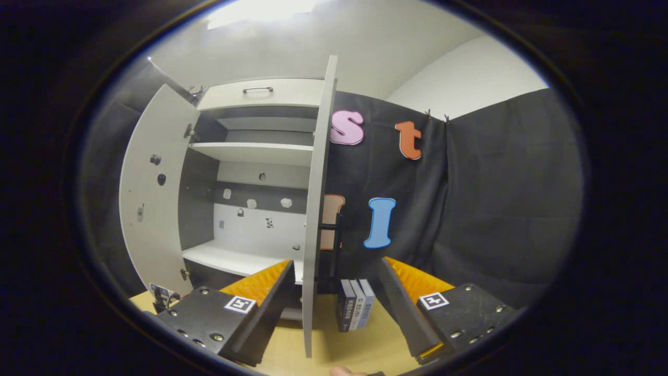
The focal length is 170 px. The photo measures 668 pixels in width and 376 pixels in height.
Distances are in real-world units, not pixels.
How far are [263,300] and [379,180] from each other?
78.6cm

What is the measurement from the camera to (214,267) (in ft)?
1.26

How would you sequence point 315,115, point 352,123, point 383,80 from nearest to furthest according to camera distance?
point 315,115, point 352,123, point 383,80

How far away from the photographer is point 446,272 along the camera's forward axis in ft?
2.21

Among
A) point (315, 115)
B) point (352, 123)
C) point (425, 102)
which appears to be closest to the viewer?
point (315, 115)

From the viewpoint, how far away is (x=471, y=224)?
0.61 metres

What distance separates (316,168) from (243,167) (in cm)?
63.1

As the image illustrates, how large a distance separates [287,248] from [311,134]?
0.60m

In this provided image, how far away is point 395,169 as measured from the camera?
0.81 meters

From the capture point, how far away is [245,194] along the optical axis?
2.260 feet

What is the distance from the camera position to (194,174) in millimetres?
471

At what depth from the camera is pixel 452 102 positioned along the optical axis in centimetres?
84.7

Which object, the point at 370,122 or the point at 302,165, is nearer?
the point at 302,165

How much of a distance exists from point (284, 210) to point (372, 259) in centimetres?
54.4

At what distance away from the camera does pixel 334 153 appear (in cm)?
78.5

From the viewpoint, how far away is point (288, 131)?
0.69 m

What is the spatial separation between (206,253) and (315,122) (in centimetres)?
71.0

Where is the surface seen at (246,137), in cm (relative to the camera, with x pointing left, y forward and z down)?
(41.6, 67.1, -29.0)

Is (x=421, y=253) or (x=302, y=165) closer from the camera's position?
(x=302, y=165)

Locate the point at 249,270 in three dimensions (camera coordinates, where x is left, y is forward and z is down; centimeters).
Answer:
(28.8, 45.1, 30.1)

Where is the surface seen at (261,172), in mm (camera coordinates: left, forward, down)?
(331, 701, -99)

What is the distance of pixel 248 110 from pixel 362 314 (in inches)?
39.28
